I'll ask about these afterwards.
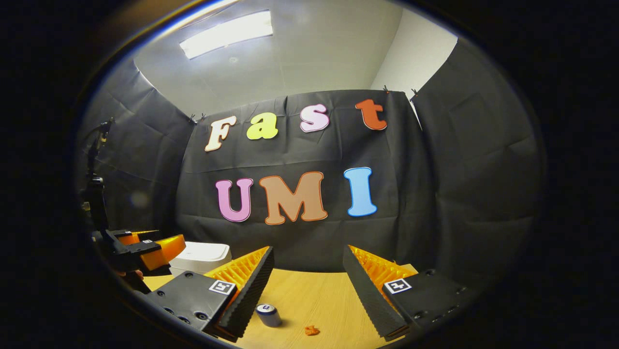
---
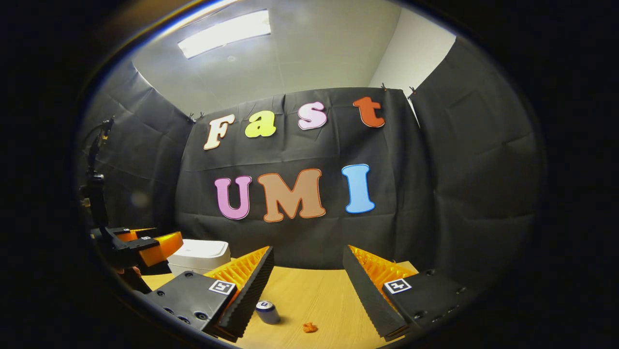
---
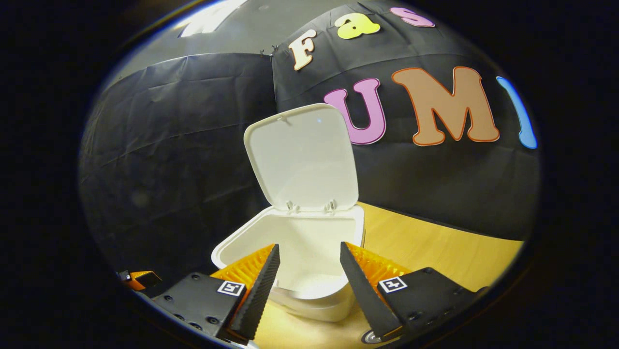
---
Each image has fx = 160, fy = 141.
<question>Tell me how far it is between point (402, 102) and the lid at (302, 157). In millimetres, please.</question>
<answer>Around 446 mm</answer>
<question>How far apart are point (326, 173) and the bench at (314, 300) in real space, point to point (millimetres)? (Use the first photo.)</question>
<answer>Around 697 mm</answer>
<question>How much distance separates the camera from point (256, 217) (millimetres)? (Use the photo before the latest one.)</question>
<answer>Around 856 mm</answer>
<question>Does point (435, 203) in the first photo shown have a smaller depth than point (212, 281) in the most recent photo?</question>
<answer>No</answer>
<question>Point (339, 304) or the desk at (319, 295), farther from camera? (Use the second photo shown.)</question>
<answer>The desk at (319, 295)</answer>
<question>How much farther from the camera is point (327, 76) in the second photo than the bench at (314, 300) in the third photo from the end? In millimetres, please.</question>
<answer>1022 mm</answer>
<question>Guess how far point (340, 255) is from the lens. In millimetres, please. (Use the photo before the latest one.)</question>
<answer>Around 754 mm</answer>
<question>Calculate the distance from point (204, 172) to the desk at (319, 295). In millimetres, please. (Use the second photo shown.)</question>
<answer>Around 1141 mm</answer>
